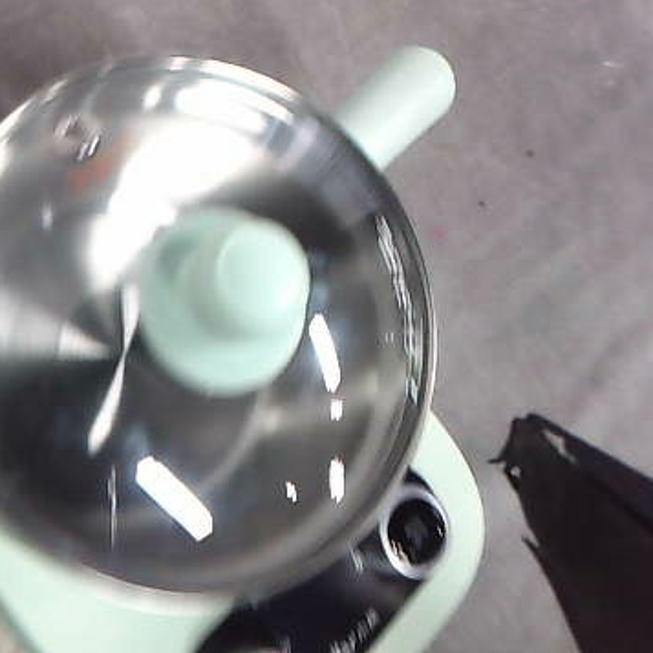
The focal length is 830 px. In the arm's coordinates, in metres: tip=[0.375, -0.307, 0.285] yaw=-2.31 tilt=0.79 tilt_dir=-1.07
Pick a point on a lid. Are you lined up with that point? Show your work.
Lid: pixel (180, 348)
Going straight down, the gripper lands at: (88, 504)
Gap right in the picture ≈ 0.019 m
Gap up in the picture ≈ 0.037 m
Picture right, in the arm's axes = (cos(yaw), sin(yaw)) = (cos(-2.31), sin(-2.31)) = (-0.674, -0.739)
Picture up, in the arm's axes = (-sin(yaw), cos(yaw)) = (0.739, -0.674)
Move = gap right × picture right + gap up × picture up = 0.019 × (-0.674, -0.739) + 0.037 × (0.739, -0.674) = (0.015, -0.039) m
New position = tip + move = (0.375, -0.307) + (0.015, -0.039) = (0.390, -0.346) m
Distance to move = √(0.015² + (-0.039)²) = 0.042 m
Lined up (within 0.02 m)? 0.042 ≥ 0.02, so no
